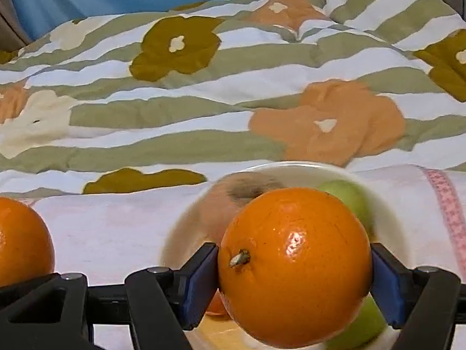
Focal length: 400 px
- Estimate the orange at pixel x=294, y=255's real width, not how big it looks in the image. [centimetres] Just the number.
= 4.8
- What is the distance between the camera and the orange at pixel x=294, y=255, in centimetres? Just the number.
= 11.3
